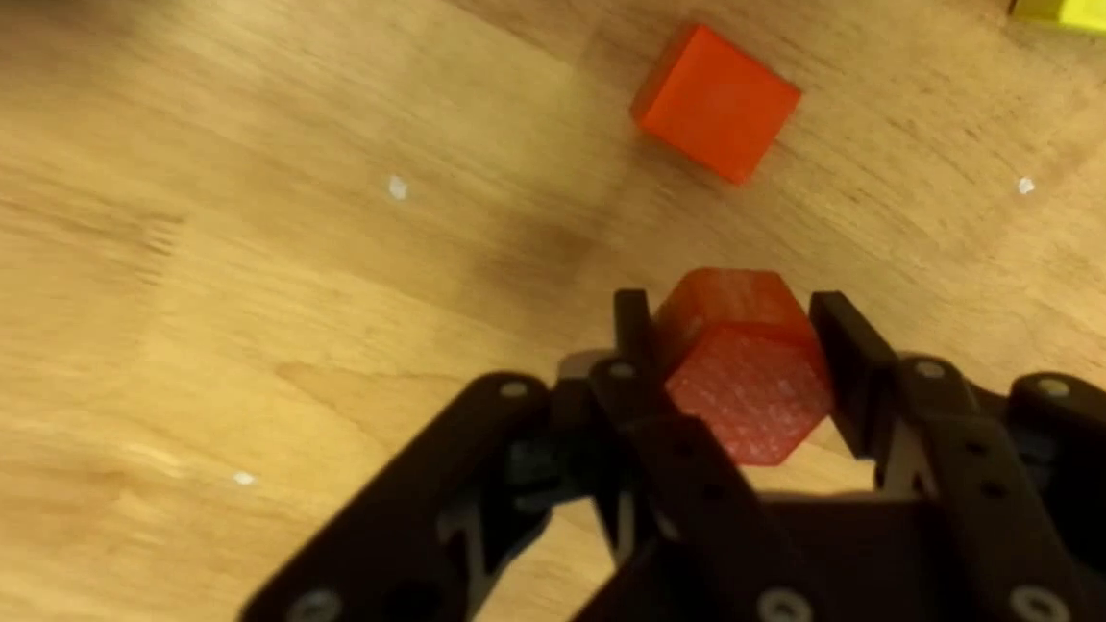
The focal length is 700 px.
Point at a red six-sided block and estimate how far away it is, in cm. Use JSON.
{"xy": [751, 396], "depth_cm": 14.5}
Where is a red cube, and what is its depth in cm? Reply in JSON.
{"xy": [722, 109], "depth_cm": 17.1}
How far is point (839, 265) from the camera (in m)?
0.21
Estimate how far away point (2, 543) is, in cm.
21.6
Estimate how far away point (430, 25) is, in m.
0.17
